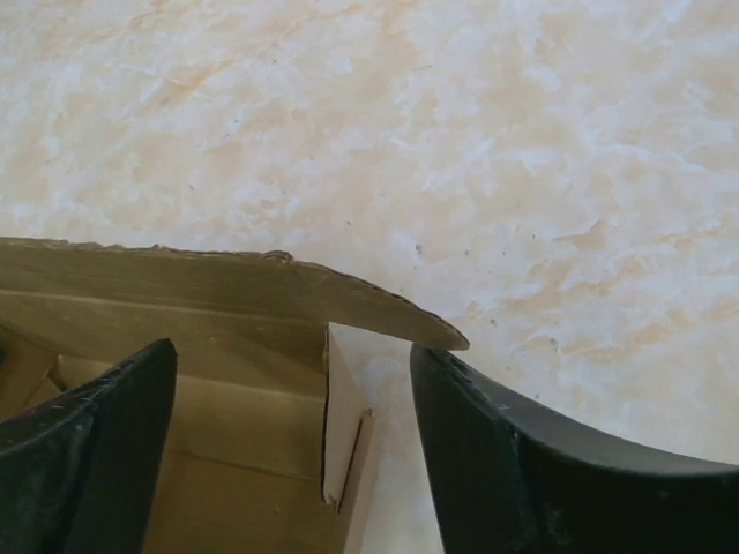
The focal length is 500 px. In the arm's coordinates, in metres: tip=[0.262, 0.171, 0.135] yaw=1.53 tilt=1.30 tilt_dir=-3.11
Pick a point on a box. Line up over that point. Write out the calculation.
Box: at (270, 455)
Where the gripper would land: (355, 408)
Gap right in the picture ~ -0.044 m
Gap up in the picture ~ -0.020 m
Picture right, in the arm's axes = (cos(yaw), sin(yaw)) = (cos(1.53), sin(1.53)) = (0.041, 0.999)
Picture up, in the arm's axes = (-sin(yaw), cos(yaw)) = (-0.999, 0.041)
Move = gap right * picture right + gap up * picture up = -0.044 * (0.041, 0.999) + (-0.020) * (-0.999, 0.041) = (0.018, -0.045) m
Goal = tip + move = (0.262, 0.171) + (0.018, -0.045) = (0.280, 0.126) m
Length of the move = sqrt(0.018**2 + (-0.045)**2) = 0.048 m
Lined up before moving (within 0.02 m)? 0.048 >= 0.02, so no
